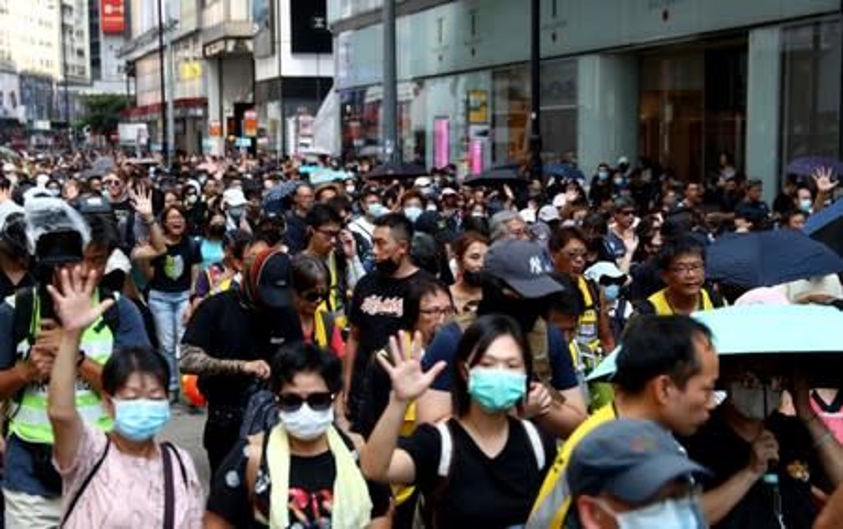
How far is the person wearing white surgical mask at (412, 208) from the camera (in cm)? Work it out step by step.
Endpoints: (412, 189), (412, 223)
Actual span ≈ 36.5 cm
Span in pixels = 223 - 189 = 34 px
Focal length ≈ 1340 px
Distance = focal length × actual span / span in pixels = 1340 × 36.5 / 34 = 1438.5 cm
